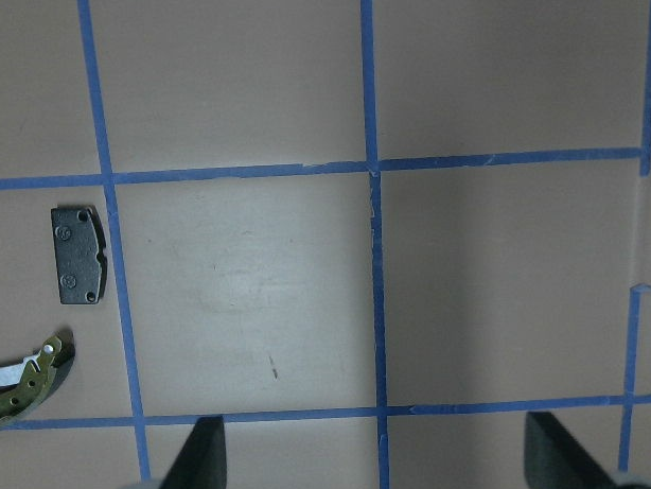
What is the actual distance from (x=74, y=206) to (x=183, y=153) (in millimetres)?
113

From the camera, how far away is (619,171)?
0.435m

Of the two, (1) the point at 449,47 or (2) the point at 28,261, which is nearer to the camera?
(1) the point at 449,47

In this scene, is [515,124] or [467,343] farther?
[467,343]

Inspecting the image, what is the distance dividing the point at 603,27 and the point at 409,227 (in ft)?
0.773

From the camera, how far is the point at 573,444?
122 millimetres

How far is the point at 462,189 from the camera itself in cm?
44.2

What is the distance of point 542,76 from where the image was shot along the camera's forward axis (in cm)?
42.3

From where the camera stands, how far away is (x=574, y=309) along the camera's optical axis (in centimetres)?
45.8

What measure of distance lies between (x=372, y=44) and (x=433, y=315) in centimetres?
25.0

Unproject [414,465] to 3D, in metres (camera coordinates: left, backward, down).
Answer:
(-0.089, -0.491, 0.222)

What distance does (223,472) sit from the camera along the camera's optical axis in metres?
0.143

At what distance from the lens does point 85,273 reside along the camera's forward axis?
0.454 meters

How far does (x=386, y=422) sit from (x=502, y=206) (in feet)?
0.776

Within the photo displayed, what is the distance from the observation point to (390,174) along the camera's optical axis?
1.447 feet

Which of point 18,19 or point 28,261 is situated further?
point 28,261

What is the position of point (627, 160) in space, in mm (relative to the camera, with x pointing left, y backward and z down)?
(-269, -433, -75)

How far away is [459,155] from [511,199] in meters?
0.063

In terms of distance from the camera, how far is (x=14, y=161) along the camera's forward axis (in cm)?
44.7

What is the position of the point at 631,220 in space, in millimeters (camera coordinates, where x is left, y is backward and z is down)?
(-279, -443, -22)

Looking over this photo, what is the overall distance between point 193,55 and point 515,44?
277 millimetres
